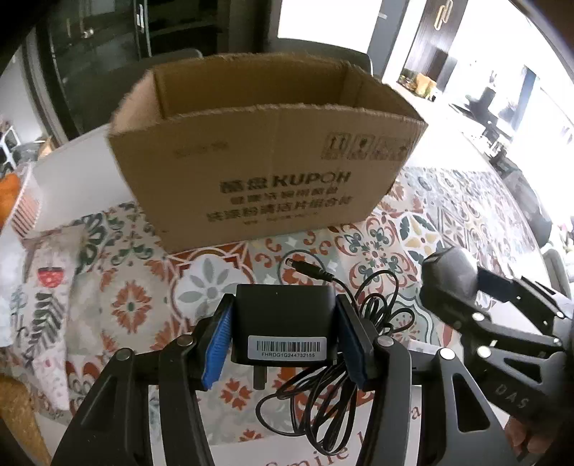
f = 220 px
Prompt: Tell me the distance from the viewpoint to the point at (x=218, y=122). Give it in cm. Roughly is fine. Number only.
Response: 10

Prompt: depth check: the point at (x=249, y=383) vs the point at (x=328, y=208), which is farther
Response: point at (x=328, y=208)

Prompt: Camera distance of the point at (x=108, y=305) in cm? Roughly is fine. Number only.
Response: 18

